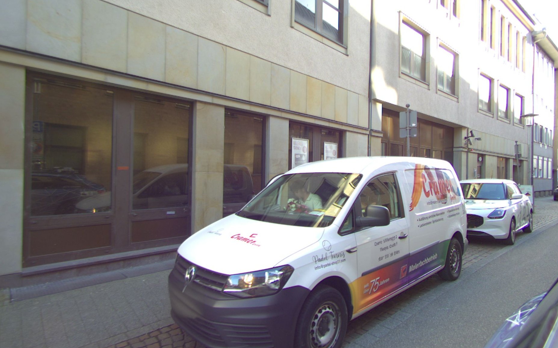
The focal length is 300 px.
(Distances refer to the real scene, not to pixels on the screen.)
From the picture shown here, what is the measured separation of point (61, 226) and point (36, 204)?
42 cm

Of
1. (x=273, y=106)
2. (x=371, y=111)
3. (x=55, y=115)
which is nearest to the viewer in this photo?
(x=55, y=115)

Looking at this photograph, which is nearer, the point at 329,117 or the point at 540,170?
the point at 329,117

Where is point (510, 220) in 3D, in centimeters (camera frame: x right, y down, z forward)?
(508, 98, 663)

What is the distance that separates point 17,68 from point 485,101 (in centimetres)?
1977

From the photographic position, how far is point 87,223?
4.39 meters

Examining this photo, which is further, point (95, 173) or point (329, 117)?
point (329, 117)

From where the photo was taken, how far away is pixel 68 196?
4.26 meters

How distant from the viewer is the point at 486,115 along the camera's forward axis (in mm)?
16465

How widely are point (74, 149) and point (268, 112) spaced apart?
12.2 feet

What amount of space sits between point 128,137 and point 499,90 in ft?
67.5

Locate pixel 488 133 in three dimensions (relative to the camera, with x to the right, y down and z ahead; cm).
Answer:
(1160, -219, 1668)

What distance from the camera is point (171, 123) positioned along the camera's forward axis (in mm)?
5322

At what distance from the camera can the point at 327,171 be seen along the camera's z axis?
3.52 metres

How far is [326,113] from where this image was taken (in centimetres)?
807

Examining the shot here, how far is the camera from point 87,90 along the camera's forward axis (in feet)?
14.6

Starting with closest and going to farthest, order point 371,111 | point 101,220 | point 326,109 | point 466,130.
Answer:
1. point 101,220
2. point 326,109
3. point 371,111
4. point 466,130

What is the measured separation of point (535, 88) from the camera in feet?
72.4

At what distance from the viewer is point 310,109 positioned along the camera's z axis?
7.65m

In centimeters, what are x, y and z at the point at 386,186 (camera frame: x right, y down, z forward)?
(132, 15, 368)

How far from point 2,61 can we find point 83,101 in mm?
936

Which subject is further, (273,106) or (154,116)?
(273,106)

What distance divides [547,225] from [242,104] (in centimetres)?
1010
